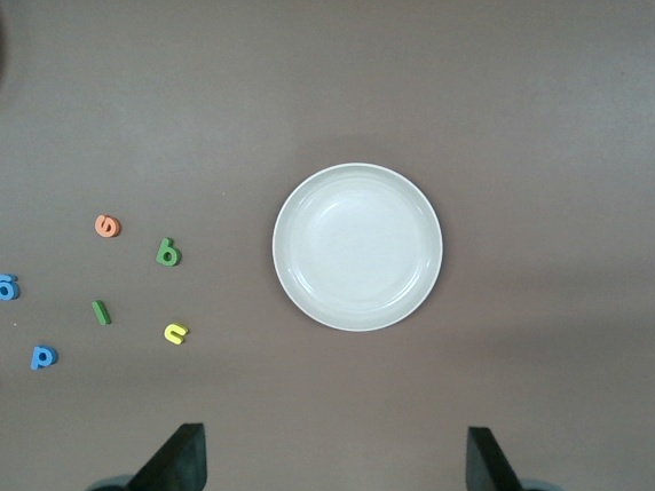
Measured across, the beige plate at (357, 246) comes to 20.0 cm.
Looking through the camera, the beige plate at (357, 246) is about 53.7 cm away.
